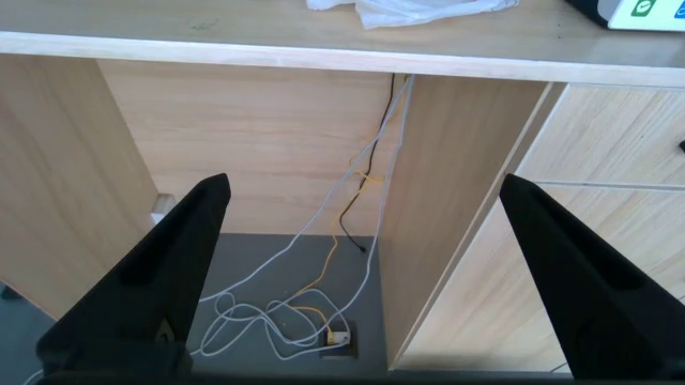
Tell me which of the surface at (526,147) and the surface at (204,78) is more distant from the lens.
the surface at (204,78)
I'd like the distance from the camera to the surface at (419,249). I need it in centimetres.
The surface at (419,249) sits about 76.5 cm away.
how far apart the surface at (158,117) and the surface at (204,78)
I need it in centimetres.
About 18.9 cm apart.
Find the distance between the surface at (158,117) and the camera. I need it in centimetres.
I'd say 94.2 cm.
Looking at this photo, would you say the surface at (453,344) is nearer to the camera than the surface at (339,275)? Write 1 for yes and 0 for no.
1
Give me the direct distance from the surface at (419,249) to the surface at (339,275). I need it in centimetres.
Just about 50.7 cm.
